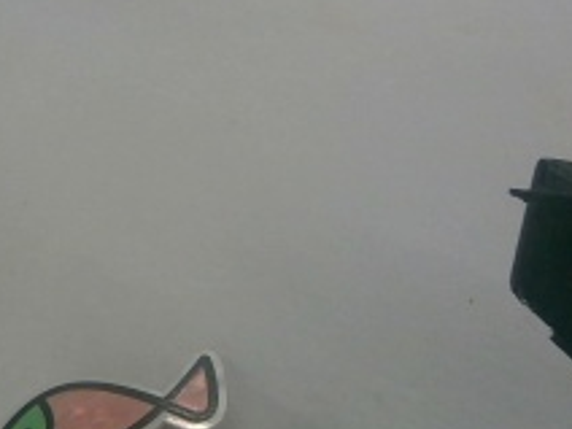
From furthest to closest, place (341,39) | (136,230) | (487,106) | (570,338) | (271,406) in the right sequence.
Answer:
1. (341,39)
2. (487,106)
3. (136,230)
4. (271,406)
5. (570,338)

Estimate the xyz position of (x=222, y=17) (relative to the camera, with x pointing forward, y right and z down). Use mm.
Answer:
(286, -32, -98)

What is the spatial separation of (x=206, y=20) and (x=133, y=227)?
0.145 meters

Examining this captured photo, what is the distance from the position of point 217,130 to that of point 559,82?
143 millimetres

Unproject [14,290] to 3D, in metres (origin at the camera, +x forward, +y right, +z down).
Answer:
(0.158, -0.077, 0.022)

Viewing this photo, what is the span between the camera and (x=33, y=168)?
0.642 ft

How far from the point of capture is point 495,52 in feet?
0.897

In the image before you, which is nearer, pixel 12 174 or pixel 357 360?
pixel 357 360

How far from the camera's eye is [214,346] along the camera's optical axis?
5.99 inches

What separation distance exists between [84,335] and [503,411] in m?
0.103

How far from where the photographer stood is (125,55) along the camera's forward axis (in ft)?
0.837

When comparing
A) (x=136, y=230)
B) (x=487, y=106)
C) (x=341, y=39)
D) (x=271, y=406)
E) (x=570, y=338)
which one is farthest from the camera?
(x=341, y=39)

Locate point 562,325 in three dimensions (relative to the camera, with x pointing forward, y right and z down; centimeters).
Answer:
(8.9, 3.8, 1.5)

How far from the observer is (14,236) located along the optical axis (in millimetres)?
172

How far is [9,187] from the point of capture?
0.188 meters

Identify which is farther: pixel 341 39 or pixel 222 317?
pixel 341 39

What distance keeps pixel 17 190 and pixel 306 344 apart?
0.108 meters

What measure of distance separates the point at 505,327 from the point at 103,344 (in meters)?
0.105

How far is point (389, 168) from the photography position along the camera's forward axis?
0.210 metres

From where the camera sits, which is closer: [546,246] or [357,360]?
[546,246]

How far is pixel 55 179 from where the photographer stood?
19.3 cm

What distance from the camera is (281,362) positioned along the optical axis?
15.1cm

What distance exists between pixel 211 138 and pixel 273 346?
0.090 metres
